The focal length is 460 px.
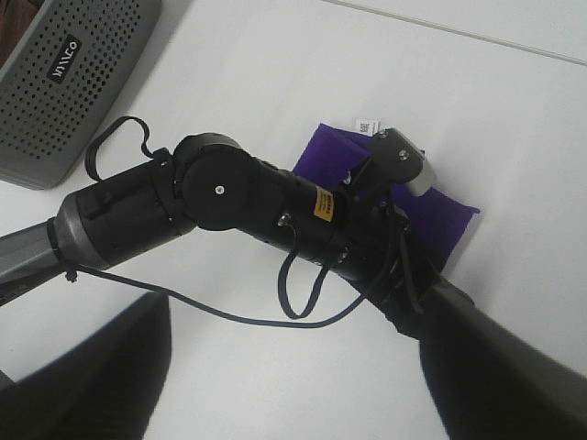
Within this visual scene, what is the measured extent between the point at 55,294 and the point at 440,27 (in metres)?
0.559

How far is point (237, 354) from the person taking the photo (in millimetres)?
487

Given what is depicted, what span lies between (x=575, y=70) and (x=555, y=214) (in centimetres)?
15.7

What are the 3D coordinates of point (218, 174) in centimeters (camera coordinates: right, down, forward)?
(-5.0, -2.0, 30.3)

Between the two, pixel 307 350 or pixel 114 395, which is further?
pixel 307 350

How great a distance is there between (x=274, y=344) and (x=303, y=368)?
3.8 centimetres

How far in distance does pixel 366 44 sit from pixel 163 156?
32.7cm

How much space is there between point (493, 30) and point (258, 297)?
0.390 metres

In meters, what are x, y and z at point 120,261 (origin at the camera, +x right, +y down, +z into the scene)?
(-0.122, 0.041, 0.325)

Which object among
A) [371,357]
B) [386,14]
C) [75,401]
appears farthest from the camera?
[386,14]

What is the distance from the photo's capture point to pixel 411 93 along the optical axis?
1.688 feet

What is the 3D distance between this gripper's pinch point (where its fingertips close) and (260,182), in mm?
200

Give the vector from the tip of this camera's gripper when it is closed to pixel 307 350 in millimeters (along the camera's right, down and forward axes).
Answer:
(14, 118, 348)

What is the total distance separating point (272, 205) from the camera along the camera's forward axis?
32.0 centimetres

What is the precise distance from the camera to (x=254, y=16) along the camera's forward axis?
1.968 feet

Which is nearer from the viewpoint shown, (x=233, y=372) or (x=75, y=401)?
(x=75, y=401)

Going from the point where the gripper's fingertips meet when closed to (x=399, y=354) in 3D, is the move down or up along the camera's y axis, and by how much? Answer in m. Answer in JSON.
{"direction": "down", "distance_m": 0.114}

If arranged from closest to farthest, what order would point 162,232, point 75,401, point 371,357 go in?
point 75,401 → point 162,232 → point 371,357

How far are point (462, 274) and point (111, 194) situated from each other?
0.328m

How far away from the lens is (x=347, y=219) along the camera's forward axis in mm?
345

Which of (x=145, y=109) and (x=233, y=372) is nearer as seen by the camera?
(x=233, y=372)

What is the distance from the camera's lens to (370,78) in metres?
0.533

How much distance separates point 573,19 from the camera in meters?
0.490

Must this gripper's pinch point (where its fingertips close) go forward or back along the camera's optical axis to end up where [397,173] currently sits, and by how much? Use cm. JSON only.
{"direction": "forward", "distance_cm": 21.0}

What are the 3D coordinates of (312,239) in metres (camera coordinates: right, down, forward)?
(0.014, 0.026, 0.338)

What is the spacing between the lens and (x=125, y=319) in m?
0.099

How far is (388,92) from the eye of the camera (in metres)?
0.522
